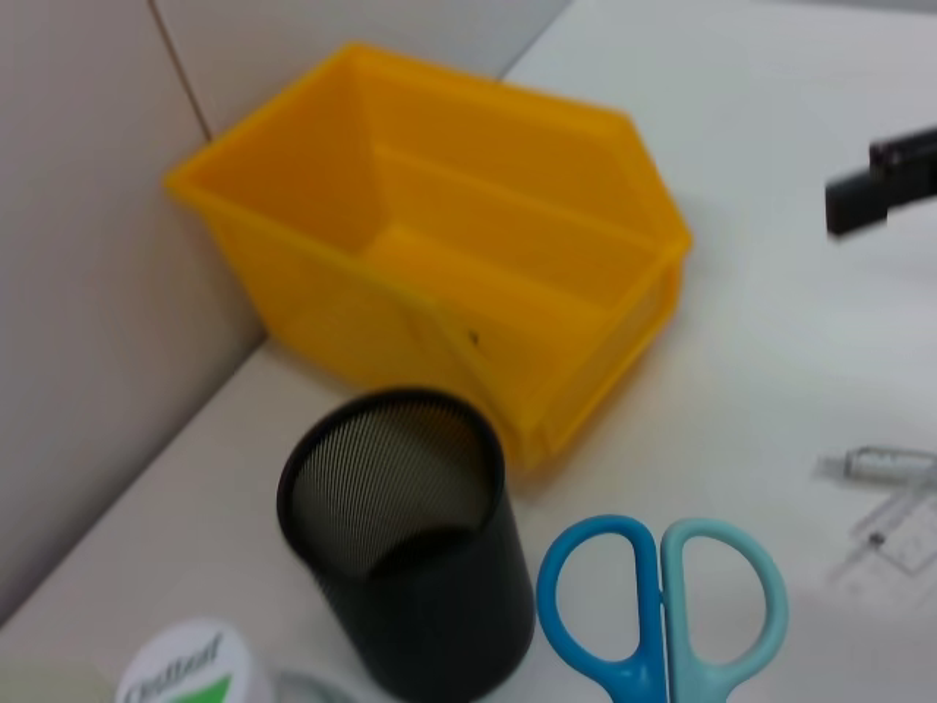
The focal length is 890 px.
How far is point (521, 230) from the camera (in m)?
0.499
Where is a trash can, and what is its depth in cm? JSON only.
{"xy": [441, 280], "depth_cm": 54.3}
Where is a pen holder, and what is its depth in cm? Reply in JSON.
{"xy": [403, 535], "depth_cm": 40.7}
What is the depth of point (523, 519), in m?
0.420
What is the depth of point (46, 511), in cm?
45.3
